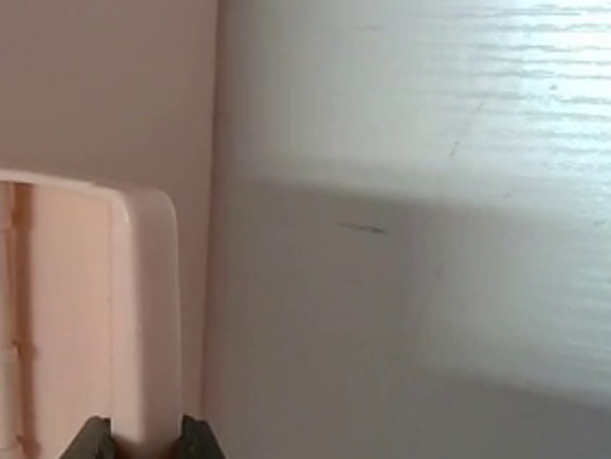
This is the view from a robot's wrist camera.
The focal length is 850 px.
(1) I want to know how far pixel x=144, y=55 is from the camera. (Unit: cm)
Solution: 19.8 cm
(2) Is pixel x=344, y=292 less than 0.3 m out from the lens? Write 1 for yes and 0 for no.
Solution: 1
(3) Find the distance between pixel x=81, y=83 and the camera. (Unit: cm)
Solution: 17.9 cm
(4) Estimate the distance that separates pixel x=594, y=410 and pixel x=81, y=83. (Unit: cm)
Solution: 13.0 cm
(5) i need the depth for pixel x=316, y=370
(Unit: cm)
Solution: 22.9 cm
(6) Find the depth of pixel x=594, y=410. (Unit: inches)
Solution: 7.5 in
